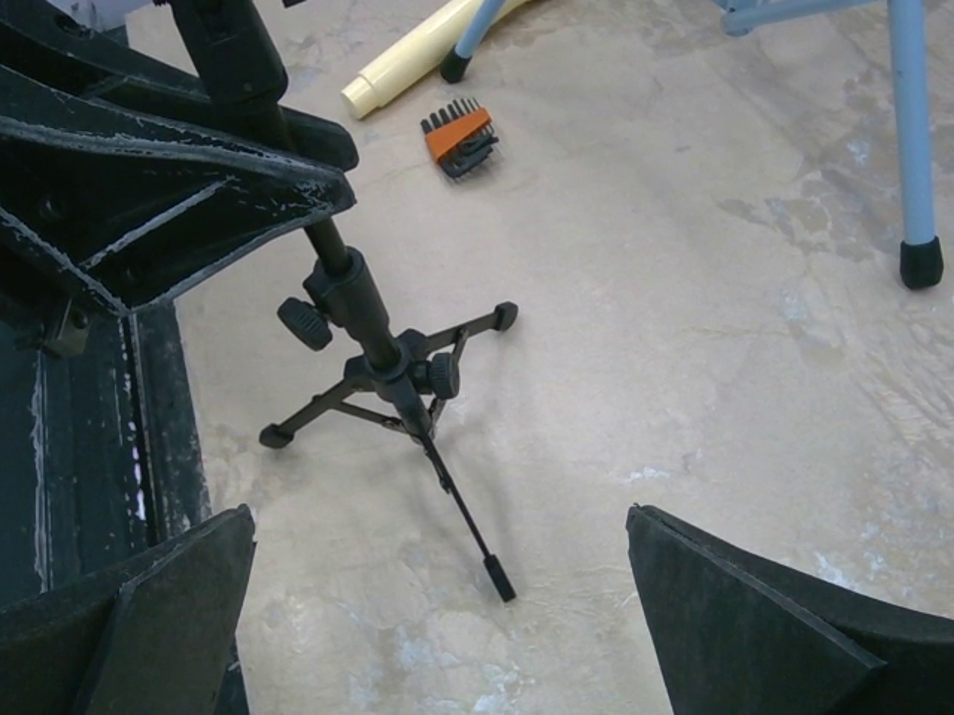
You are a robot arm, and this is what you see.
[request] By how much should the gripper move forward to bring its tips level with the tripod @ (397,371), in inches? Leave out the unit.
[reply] 4.9
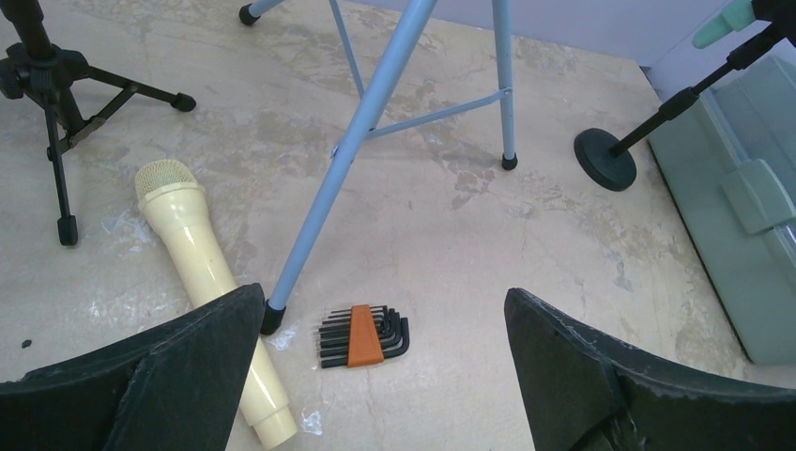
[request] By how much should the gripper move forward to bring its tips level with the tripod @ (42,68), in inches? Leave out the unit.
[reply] 6.7
